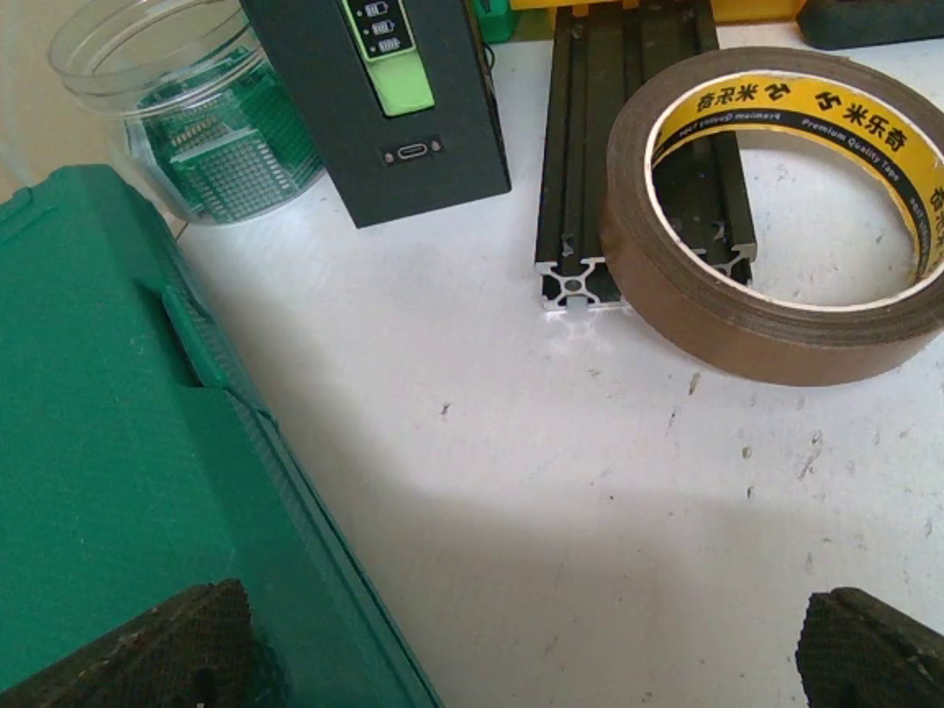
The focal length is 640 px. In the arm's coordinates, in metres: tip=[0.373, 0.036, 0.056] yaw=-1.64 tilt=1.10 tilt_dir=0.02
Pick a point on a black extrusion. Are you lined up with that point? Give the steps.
Black extrusion: at (580, 148)
Where the gripper would land if it went straight down: (578, 699)
Offset right in the image ≈ 0.012 m
Offset up in the image ≈ 0.154 m
Image right, in the arm's axes = (cos(yaw), sin(yaw)) = (cos(-1.64), sin(-1.64)) = (-0.069, -0.998)
Image up, in the arm's axes = (-sin(yaw), cos(yaw)) = (0.998, -0.069)
Move = offset right * image right + offset up * image up = 0.012 * (-0.069, -0.998) + 0.154 * (0.998, -0.069) = (0.153, -0.023) m
Target = tip + move = (0.373, 0.036) + (0.153, -0.023) = (0.526, 0.013) m
Length of the move = sqrt(0.153^2 + (-0.023)^2) = 0.155 m
Lined up (within 0.02 m)? 0.155 >= 0.02, so no
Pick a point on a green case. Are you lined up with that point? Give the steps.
Green case: at (108, 492)
Where the gripper would land if it went straight down: (578, 699)
Offset right in the image ≈ -0.091 m
Offset up in the image ≈ 0.034 m
Image right, in the arm's axes = (cos(yaw), sin(yaw)) = (cos(-1.64), sin(-1.64)) = (-0.069, -0.998)
Image up, in the arm's axes = (-sin(yaw), cos(yaw)) = (0.998, -0.069)
Move = offset right * image right + offset up * image up = -0.091 * (-0.069, -0.998) + 0.034 * (0.998, -0.069) = (0.040, 0.088) m
Target = tip + move = (0.373, 0.036) + (0.040, 0.088) = (0.413, 0.124) m
Length of the move = sqrt(0.040^2 + 0.088^2) = 0.097 m
Lined up (within 0.02 m)? 0.097 >= 0.02, so no
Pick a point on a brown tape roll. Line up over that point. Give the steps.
Brown tape roll: at (797, 213)
Where the gripper would land if it went straight down: (578, 699)
Offset right in the image ≈ 0.075 m
Offset up in the image ≈ 0.133 m
Image right, in the arm's axes = (cos(yaw), sin(yaw)) = (cos(-1.64), sin(-1.64)) = (-0.069, -0.998)
Image up, in the arm's axes = (-sin(yaw), cos(yaw)) = (0.998, -0.069)
Move = offset right * image right + offset up * image up = 0.075 * (-0.069, -0.998) + 0.133 * (0.998, -0.069) = (0.128, -0.084) m
Target = tip + move = (0.373, 0.036) + (0.128, -0.084) = (0.501, -0.048) m
Length of the move = sqrt(0.128^2 + (-0.084)^2) = 0.153 m
Lined up to begin with (within 0.02 m)? 0.153 >= 0.02, so no
